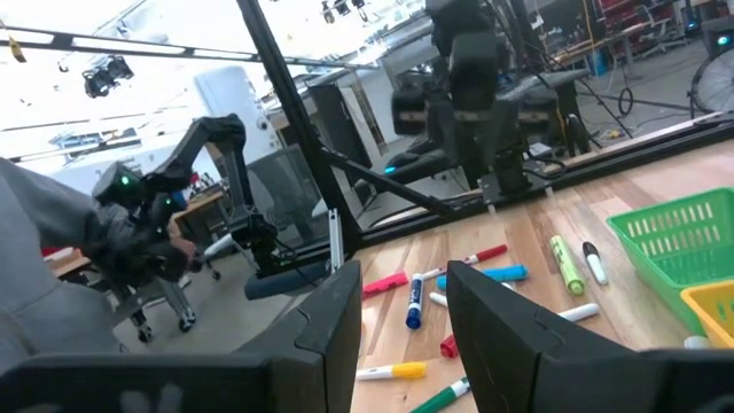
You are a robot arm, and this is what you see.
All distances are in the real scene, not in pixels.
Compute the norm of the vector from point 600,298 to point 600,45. 4684 millimetres.
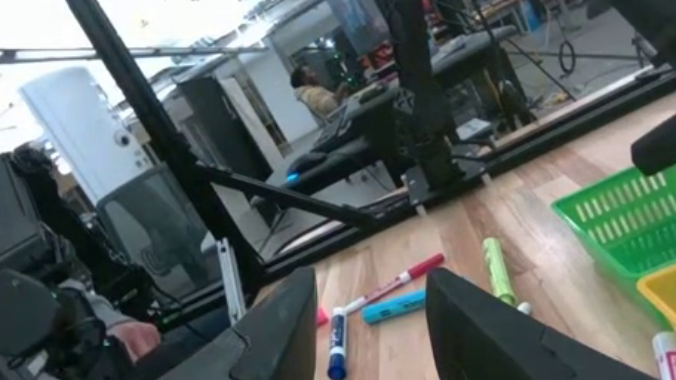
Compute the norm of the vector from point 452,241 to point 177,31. 4166 millimetres.
